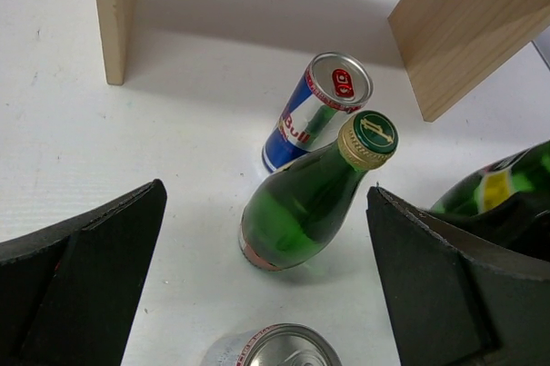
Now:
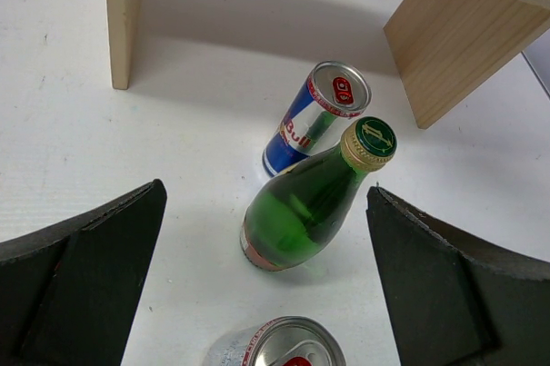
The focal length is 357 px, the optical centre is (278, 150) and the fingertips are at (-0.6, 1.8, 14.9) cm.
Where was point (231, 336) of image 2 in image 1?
[227, 340]
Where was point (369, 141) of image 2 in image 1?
[368, 137]
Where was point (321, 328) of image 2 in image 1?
[317, 335]
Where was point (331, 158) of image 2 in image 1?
[328, 155]
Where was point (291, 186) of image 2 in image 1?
[288, 185]
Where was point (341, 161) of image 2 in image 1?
[339, 158]
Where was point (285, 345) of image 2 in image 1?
[280, 354]
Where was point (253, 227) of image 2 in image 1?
[250, 226]
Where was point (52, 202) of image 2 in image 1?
[44, 202]
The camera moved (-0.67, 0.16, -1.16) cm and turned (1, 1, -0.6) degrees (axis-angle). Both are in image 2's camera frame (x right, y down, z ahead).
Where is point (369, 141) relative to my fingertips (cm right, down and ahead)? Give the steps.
Same point in image 1: (368, 137)
Lens distortion: small
Without the rotation = (368, 137) rotated by (-1, -1, 0.6) degrees = (361, 144)
Shift in x = 361 - 369 = -8 px, too small to triangulate
Estimated depth ~ 18.4 cm
Right of the camera = (x - centre x) * depth / focal length = (369 - 278) * 18.4 / 357 = 4.7 cm
Down from the camera = (y - centre y) * depth / focal length = (141 - 150) * 18.4 / 357 = -0.5 cm
Offset = (right, down, depth) - fingertips = (4.7, -0.5, 18.4) - (-0.6, 1.8, 14.9) = (5.3, -2.3, 3.5) cm
Between the fingers? no
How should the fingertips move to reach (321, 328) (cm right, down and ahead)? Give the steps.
Same point in image 1: (317, 335)
Lens distortion: small
Without the rotation = (317, 335) rotated by (-1, -1, 0.6) degrees = (309, 343)
Shift in y = 343 - 328 = 15 px
Pixels from centre = 343 - 150 = 193 px
Depth = (focal length * move down - pixels from centre * move ahead) / shift = (357 * 0.16 - 193 * (-1.16)) / 15 = (57.12 - (-223.88)) / 15 = 281 / 15 = 18.7 cm
Right of the camera = (x - centre x) * depth / focal length = (321 - 278) * 18.7 / 357 = 2.3 cm
Down from the camera = (y - centre y) * depth / focal length = (328 - 150) * 18.7 / 357 = 9.3 cm
Offset = (right, down, depth) - fingertips = (2.3, 9.3, 18.7) - (-0.6, 1.8, 14.9) = (2.9, 7.5, 3.8) cm
Between the fingers? no
